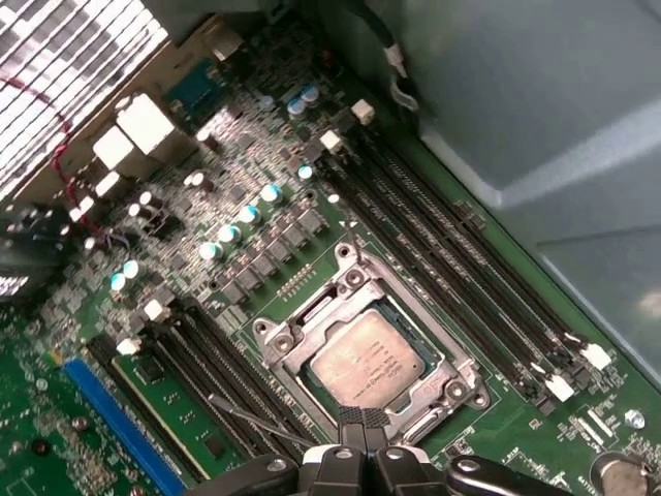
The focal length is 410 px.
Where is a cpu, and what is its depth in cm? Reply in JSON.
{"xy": [367, 362], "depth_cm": 19.0}
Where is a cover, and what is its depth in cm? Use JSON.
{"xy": [301, 335], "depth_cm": 19.8}
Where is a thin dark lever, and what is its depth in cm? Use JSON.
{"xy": [257, 421], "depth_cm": 19.6}
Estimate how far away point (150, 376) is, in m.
0.185
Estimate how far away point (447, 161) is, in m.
0.195
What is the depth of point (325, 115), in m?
0.202
